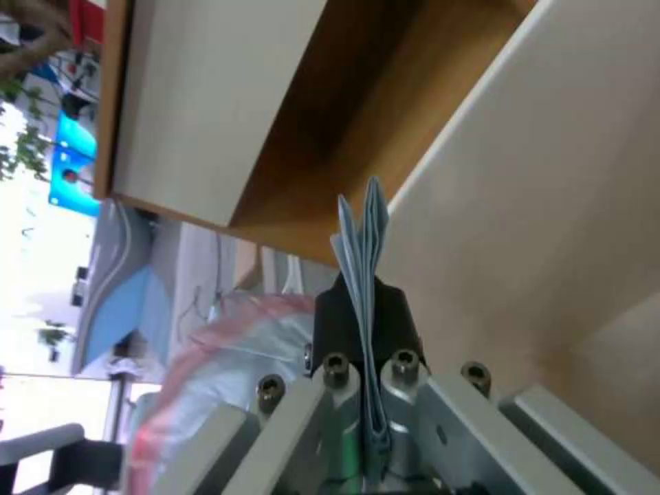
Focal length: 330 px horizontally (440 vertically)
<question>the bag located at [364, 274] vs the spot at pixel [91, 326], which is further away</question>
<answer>spot at pixel [91, 326]</answer>
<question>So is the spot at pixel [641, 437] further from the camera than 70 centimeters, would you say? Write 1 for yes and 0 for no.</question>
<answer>0</answer>
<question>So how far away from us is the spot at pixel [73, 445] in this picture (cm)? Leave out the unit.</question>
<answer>159.9</answer>
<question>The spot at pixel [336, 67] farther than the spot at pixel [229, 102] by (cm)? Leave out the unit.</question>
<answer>33.3</answer>
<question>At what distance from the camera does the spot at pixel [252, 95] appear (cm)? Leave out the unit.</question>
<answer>37.3</answer>
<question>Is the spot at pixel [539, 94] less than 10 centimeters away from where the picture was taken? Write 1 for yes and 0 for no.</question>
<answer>0</answer>
